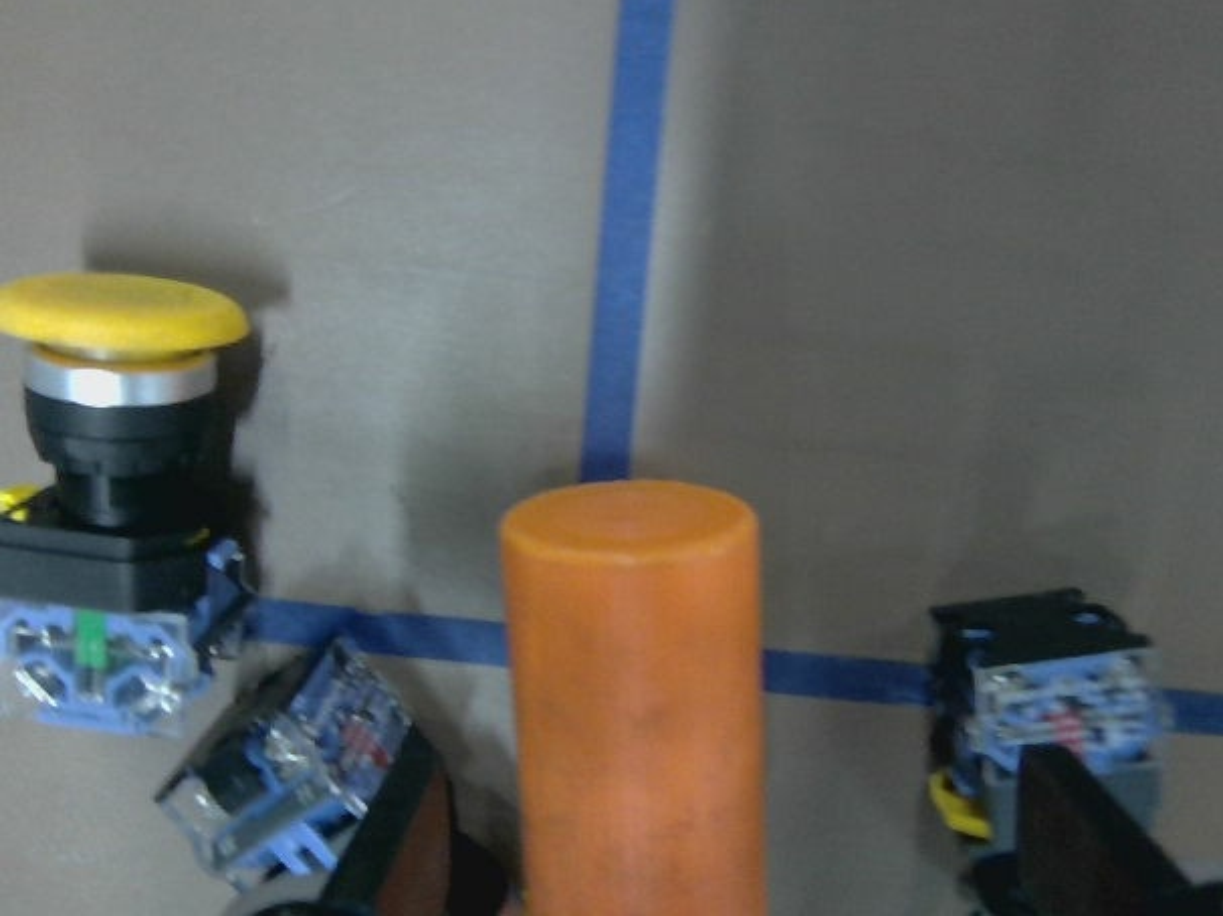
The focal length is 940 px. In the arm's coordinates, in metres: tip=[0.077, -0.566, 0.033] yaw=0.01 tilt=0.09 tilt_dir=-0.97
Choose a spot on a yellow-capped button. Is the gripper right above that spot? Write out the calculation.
Yellow-capped button: pixel (95, 315)
Where the gripper would land: (723, 770)
Offset right in the image ≈ -0.098 m
Offset up in the image ≈ 0.079 m
Image right, in the arm's axes = (cos(yaw), sin(yaw)) = (cos(0.01), sin(0.01)) = (1.000, 0.010)
Image up, in the arm's axes = (-sin(yaw), cos(yaw)) = (-0.010, 1.000)
Move = offset right × image right + offset up × image up = -0.098 × (1.000, 0.010) + 0.079 × (-0.010, 1.000) = (-0.099, 0.078) m
Goal = tip + move = (0.077, -0.566) + (-0.099, 0.078) = (-0.022, -0.488) m
Length of the move = √((-0.099)² + 0.078²) = 0.126 m
Lined up (within 0.02 m)? 0.126 ≥ 0.02, so no
